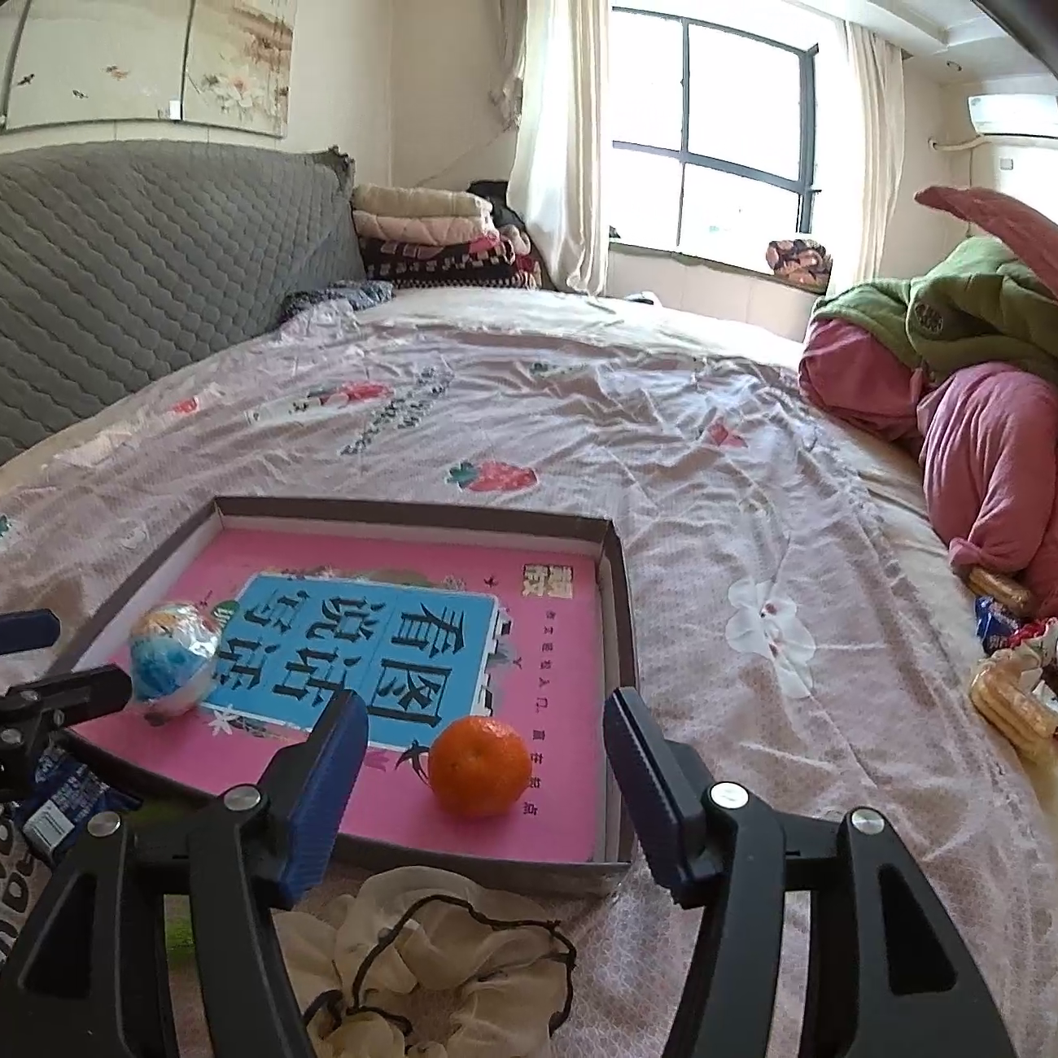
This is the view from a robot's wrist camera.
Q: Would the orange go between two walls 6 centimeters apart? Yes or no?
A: Yes
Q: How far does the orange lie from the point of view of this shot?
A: Roughly 17.0 centimeters
